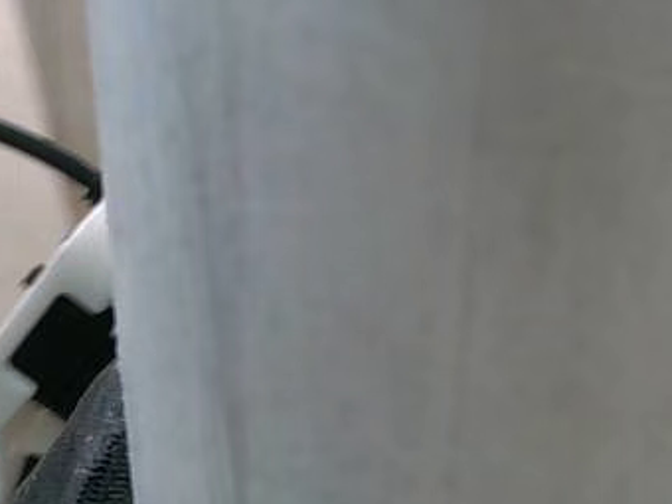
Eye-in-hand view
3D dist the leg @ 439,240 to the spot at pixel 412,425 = 0.013 m
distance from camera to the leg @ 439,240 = 0.048 m
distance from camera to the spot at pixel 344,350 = 0.051 m
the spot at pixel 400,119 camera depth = 0.046 m
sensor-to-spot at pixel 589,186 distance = 0.048 m
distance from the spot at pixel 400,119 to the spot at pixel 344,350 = 0.015 m
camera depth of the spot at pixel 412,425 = 0.053 m
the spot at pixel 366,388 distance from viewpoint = 0.052 m
